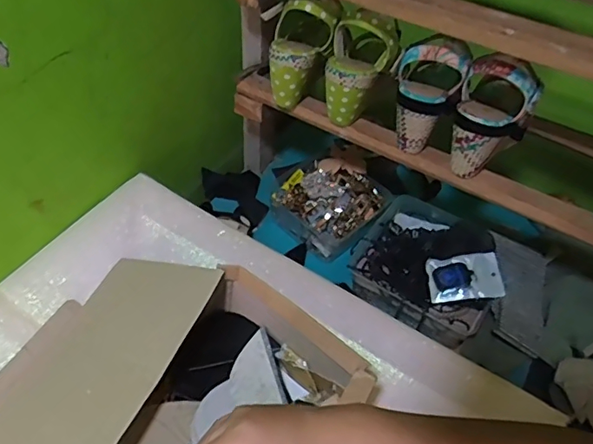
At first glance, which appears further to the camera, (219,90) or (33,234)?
(219,90)

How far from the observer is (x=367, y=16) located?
61.3 cm

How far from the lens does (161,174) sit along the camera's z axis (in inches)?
32.24

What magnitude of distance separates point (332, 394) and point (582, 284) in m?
0.447

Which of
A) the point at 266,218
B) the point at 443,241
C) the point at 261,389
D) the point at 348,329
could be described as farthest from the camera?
the point at 266,218

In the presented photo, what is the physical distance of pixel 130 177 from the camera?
2.473 ft

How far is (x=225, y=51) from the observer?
810mm

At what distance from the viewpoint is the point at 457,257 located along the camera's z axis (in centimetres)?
76.2

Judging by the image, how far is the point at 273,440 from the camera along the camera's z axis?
0.364m

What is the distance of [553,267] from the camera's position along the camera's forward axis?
78.7 cm

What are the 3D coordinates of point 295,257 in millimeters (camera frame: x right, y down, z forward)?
(-2, 56, 851)

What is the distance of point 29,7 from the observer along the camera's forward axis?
19.08 inches

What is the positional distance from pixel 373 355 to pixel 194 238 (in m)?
0.270

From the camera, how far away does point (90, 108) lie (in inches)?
24.57

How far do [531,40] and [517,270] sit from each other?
37.5 cm

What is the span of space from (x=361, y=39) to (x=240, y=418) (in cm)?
58.2

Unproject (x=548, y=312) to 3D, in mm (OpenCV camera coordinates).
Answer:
(359, 128, 767)

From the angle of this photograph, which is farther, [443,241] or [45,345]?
[443,241]

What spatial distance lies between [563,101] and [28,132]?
0.777m

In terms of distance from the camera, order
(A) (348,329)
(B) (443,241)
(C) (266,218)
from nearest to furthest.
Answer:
(A) (348,329)
(B) (443,241)
(C) (266,218)

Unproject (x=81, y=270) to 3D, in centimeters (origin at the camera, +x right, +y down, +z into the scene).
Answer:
(-27.2, 6.0, 64.6)

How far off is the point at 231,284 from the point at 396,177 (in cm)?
48.1

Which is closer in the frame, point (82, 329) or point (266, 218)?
point (82, 329)
